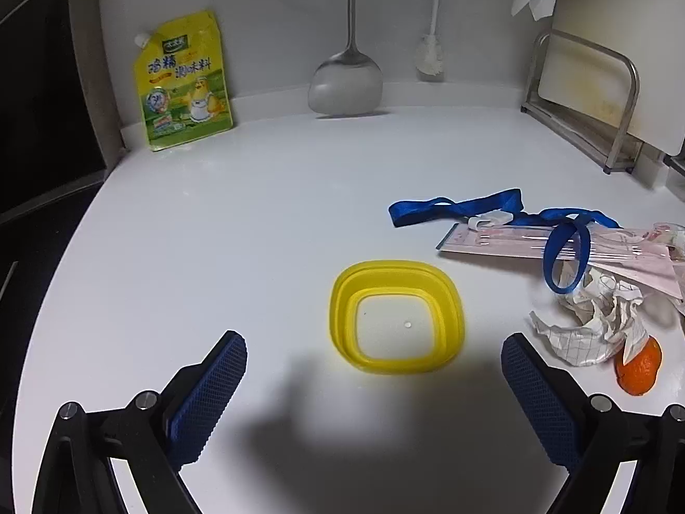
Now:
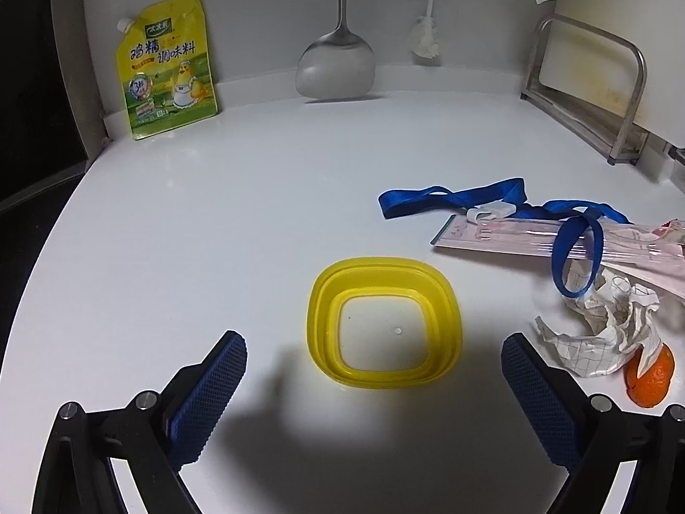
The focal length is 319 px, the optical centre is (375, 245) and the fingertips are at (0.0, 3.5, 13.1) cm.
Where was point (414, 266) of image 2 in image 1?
[422, 268]
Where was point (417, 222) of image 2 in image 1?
[424, 230]
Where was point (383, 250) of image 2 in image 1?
[393, 254]
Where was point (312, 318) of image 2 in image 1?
[333, 313]
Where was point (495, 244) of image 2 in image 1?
[494, 248]
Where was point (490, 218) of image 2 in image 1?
[489, 225]
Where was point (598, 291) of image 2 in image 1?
[586, 288]
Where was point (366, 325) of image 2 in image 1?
[380, 320]
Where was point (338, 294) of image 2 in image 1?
[355, 293]
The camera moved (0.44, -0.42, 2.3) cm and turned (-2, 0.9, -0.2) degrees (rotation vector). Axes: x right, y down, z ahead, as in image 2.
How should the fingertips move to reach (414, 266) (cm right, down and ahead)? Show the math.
Match in image 1: (422, 268)
Lens distortion: too large to triangulate
Estimated depth ≈ 17.3 cm
Right of the camera = (x - centre x) × depth / focal length = (414 - 375) × 17.3 / 319 = 2.1 cm
Down from the camera = (y - centre y) × depth / focal length = (266 - 245) × 17.3 / 319 = 1.1 cm
From the fingertips = (right, down, depth) - fingertips = (2.1, 1.1, 17.3) - (0.0, 3.5, 13.1) = (2.1, -2.4, 4.2) cm
Between the fingers? no
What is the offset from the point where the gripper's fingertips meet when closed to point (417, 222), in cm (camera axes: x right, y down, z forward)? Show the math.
Match in image 1: (424, 230)
Lens distortion: small
With the camera's turn undone = (424, 230) rotated by (2, -0.9, 0.2) degrees = (419, 219)
Parallax in y = 219 - 222 = -3 px, too small to triangulate
Estimated depth ≈ 22.4 cm
Right of the camera = (x - centre x) × depth / focal length = (417 - 375) × 22.4 / 319 = 2.9 cm
Down from the camera = (y - centre y) × depth / focal length = (222 - 245) × 22.4 / 319 = -1.6 cm
From the fingertips = (right, down, depth) - fingertips = (2.9, -1.6, 22.4) - (0.0, 3.5, 13.1) = (2.9, -5.1, 9.3) cm
Between the fingers? no
